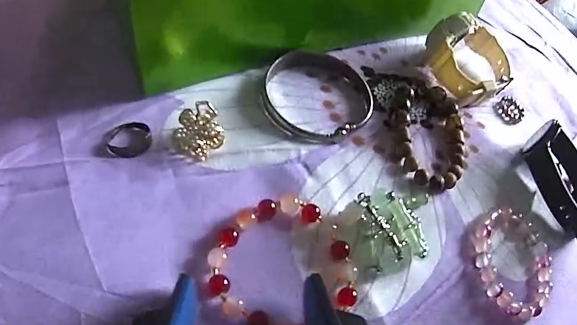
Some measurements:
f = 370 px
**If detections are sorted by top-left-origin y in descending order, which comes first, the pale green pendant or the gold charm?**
the pale green pendant

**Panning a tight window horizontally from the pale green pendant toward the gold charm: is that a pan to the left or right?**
left

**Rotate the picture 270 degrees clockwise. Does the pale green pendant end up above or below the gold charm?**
above

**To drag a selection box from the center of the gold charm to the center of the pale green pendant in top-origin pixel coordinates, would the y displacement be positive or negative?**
positive

